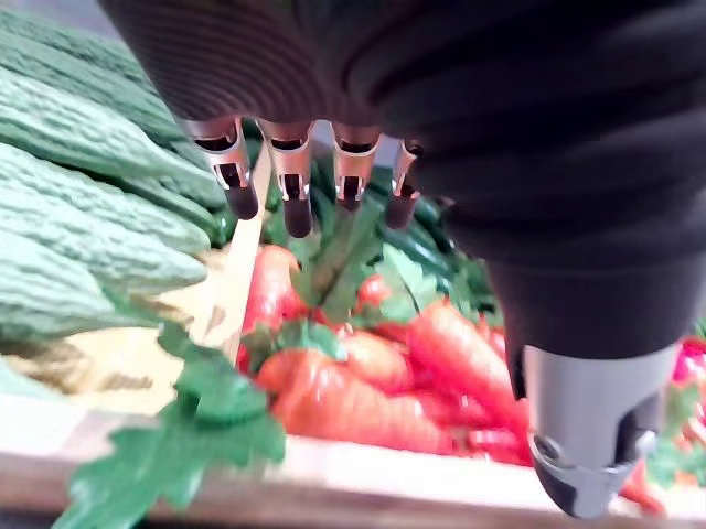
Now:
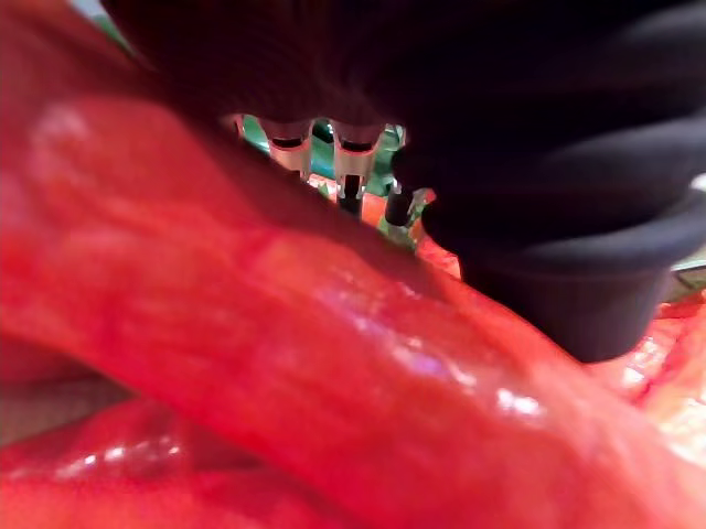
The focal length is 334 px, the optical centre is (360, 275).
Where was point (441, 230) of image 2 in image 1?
on the gripper
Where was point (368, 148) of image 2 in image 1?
on the gripper
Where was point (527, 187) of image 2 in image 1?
on the gripper
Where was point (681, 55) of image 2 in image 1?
on the gripper
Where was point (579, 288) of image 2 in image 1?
on the gripper
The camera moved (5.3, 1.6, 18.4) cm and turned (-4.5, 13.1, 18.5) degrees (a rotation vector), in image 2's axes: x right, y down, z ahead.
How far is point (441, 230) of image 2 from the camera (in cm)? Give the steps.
Same point in image 1: it moves with the camera, so can't triangulate
Depth by eye ≈ 6.7 cm
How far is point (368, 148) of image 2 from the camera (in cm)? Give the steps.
Same point in image 1: it moves with the camera, so can't triangulate
Depth by eye ≈ 10.3 cm
